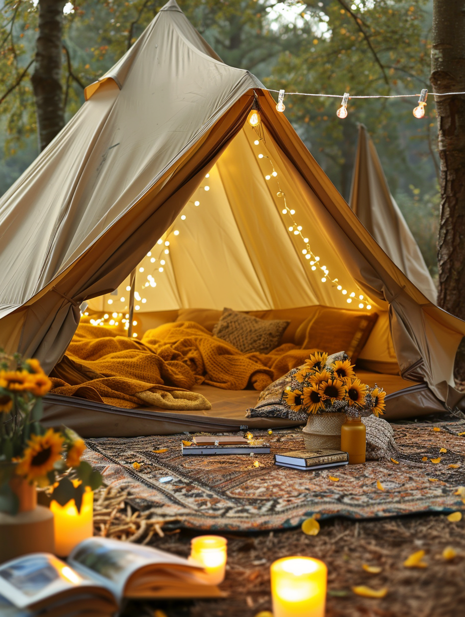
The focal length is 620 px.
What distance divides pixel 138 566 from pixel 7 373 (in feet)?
1.68

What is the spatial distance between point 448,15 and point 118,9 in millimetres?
4824

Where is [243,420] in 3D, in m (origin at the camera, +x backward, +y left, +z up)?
(-2.93, -0.05, -0.53)

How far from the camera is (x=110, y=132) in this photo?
132 inches

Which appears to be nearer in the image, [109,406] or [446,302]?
[109,406]

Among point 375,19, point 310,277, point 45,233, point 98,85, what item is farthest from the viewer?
point 375,19

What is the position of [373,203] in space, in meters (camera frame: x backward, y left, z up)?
(-4.64, -1.06, 0.79)

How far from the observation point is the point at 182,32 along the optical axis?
12.7ft

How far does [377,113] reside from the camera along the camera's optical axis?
9.71 m

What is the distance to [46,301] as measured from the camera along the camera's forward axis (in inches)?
109

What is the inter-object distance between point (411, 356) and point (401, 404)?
260 mm

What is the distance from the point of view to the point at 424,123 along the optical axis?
33.6 feet

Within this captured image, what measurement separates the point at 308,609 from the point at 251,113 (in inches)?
95.1

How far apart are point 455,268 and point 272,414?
1639 millimetres

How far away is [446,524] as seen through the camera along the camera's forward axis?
5.55 ft

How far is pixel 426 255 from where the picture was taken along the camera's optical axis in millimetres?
8930

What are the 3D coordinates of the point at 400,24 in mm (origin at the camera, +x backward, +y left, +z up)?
(-7512, -2048, 3464)

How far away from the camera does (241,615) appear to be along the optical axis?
1229 mm

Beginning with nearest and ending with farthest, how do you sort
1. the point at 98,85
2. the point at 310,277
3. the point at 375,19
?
1. the point at 98,85
2. the point at 310,277
3. the point at 375,19

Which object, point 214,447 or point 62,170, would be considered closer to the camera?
point 214,447

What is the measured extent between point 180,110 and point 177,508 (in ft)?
6.79

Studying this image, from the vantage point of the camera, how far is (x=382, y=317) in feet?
12.7

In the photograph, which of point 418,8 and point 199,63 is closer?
point 199,63
